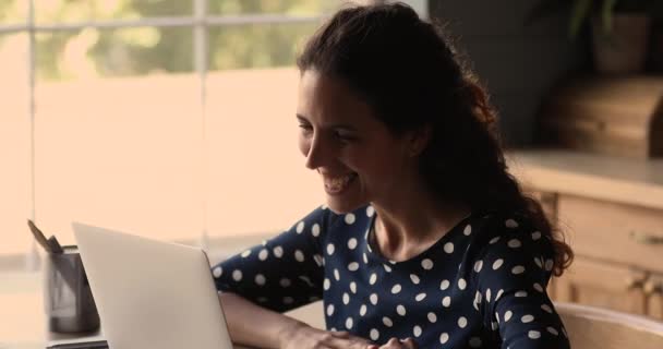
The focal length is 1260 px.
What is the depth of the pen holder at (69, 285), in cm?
194.7
